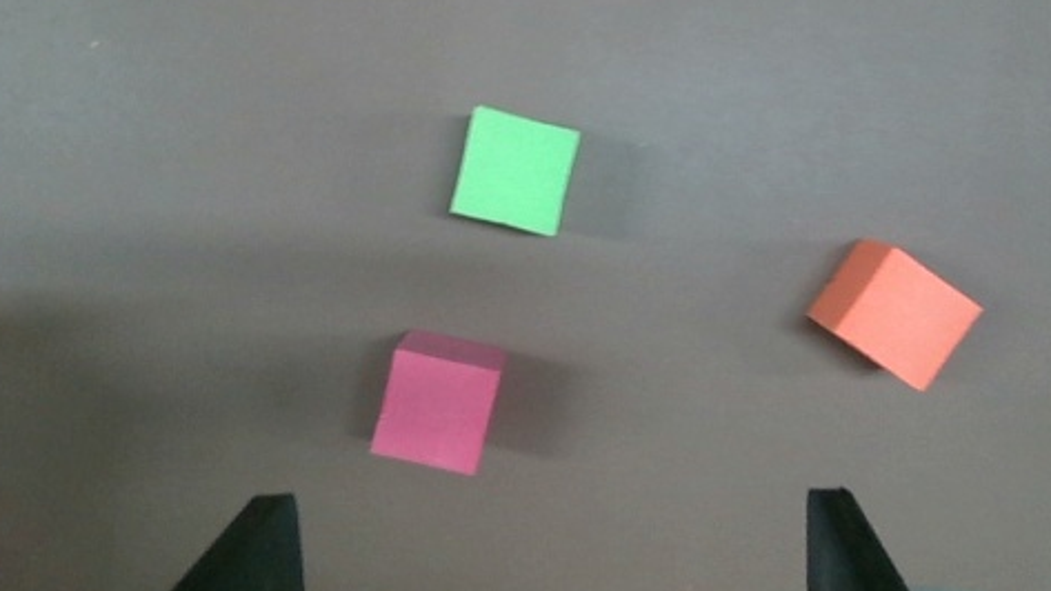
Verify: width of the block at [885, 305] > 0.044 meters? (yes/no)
Yes.
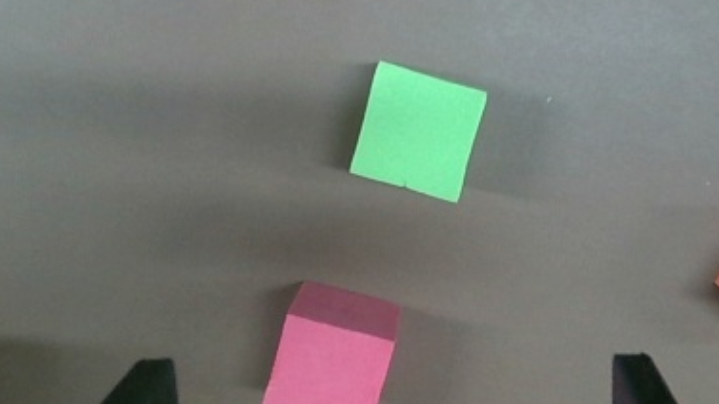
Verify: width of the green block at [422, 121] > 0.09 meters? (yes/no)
No.
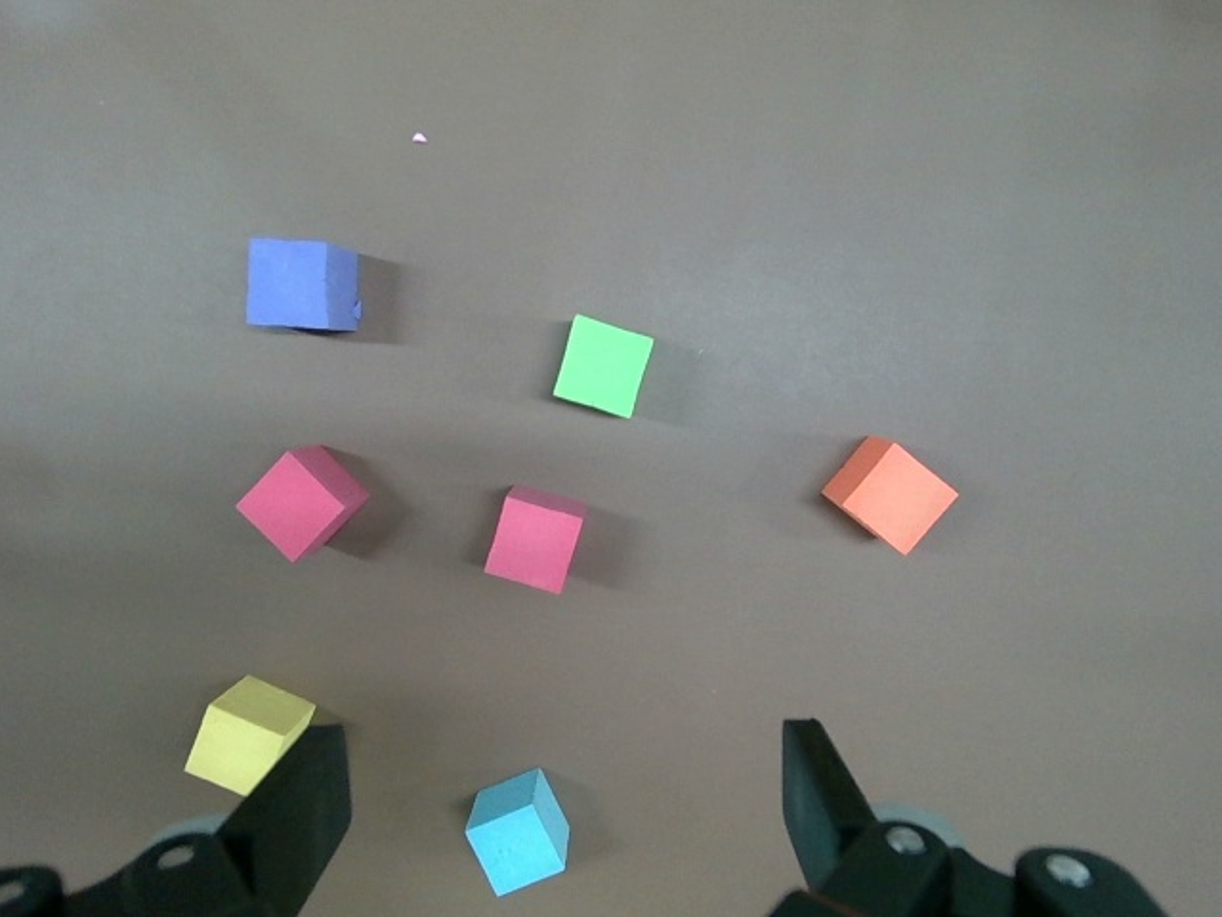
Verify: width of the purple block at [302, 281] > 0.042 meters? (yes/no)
Yes.
